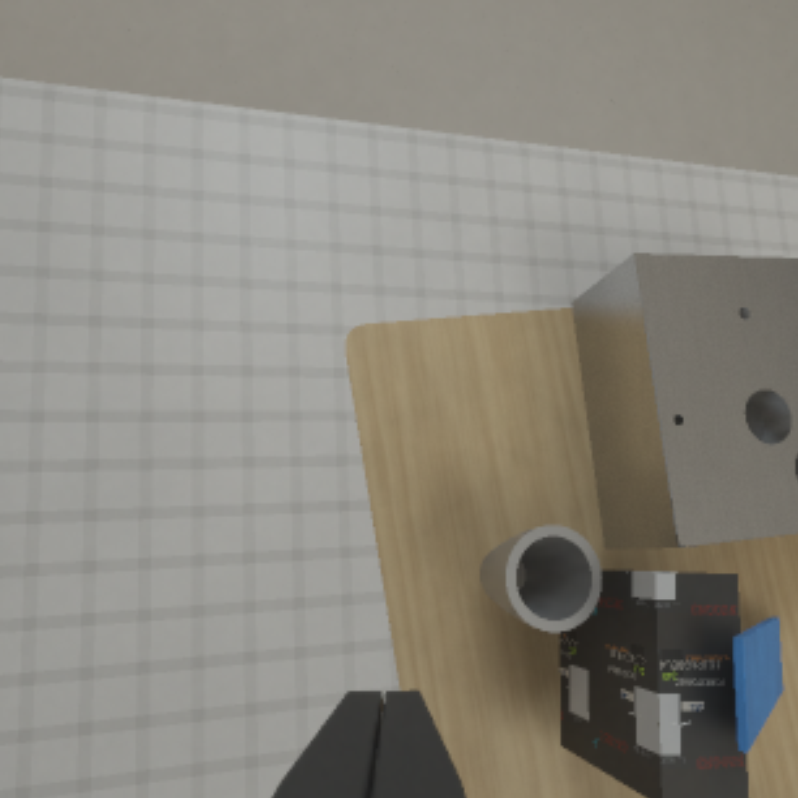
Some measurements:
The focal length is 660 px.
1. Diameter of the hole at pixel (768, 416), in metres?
approximately 0.03 m
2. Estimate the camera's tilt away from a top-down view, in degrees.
approximately 18°
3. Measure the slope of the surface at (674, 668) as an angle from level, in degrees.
approximately 0°
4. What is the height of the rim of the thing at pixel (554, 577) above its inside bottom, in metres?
approximately 0.06 m
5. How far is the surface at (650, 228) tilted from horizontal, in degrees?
approximately 0°
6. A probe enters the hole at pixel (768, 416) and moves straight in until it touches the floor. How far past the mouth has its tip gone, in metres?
approximately 0.02 m
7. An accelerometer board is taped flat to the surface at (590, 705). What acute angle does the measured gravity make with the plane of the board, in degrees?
approximately 0°
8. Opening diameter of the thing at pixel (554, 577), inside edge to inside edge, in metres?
approximately 0.04 m
